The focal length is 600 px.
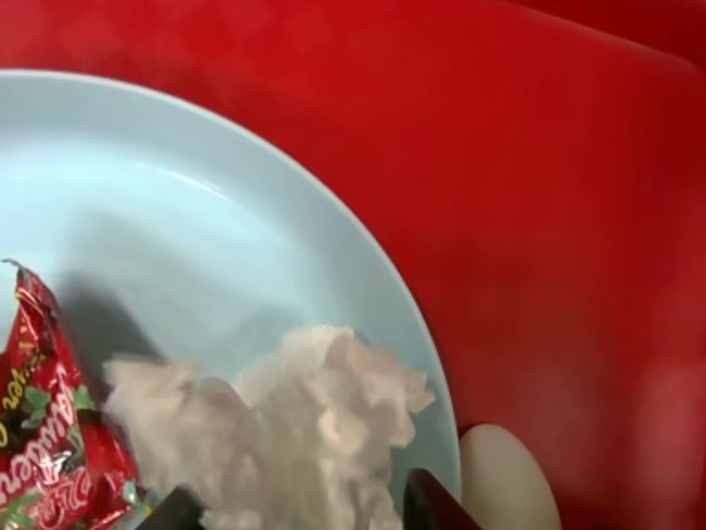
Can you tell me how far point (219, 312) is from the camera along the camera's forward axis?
5.79 inches

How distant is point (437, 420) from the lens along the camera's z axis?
14.2 centimetres

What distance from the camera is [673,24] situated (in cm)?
18.4

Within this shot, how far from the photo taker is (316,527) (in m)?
0.09

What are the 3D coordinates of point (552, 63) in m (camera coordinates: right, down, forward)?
(0.059, -0.059, 0.182)

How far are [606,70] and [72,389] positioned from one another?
0.17 metres

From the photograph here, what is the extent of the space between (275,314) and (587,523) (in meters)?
0.11

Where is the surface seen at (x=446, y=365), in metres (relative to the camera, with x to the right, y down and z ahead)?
(0.026, 0.028, 0.166)

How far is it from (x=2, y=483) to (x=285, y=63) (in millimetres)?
120

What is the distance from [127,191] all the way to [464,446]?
109 mm

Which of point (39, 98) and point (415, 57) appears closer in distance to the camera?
point (39, 98)

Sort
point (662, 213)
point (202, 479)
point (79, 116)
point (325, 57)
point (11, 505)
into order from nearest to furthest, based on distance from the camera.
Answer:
point (202, 479) < point (11, 505) < point (79, 116) < point (325, 57) < point (662, 213)

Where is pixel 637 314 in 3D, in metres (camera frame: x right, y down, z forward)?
(0.085, 0.015, 0.183)

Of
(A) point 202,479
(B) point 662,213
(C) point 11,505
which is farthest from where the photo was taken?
(B) point 662,213

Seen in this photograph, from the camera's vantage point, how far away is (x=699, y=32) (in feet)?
0.61

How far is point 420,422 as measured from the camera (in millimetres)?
143

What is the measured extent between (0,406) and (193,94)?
88mm

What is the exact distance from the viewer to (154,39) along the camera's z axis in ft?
0.50

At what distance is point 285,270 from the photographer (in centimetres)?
14.9

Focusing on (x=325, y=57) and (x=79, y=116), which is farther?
(x=325, y=57)

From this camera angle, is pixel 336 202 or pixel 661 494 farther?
pixel 661 494

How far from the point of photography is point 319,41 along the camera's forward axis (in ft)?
0.54

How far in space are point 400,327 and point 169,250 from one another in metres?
0.06
